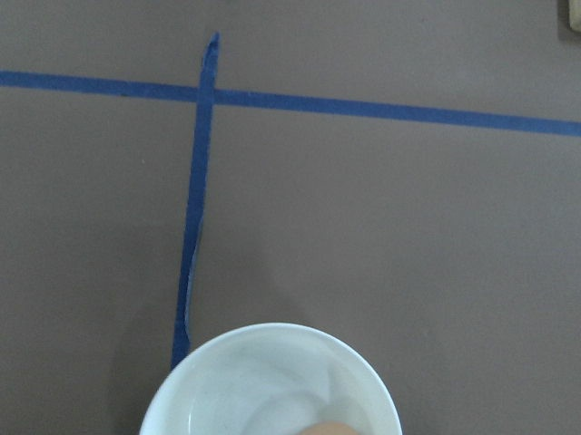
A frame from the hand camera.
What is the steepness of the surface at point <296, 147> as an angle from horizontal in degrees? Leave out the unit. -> 0
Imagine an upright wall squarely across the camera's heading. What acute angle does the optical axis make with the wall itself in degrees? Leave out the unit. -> 9
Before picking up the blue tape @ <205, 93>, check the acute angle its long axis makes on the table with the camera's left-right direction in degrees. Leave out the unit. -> 86
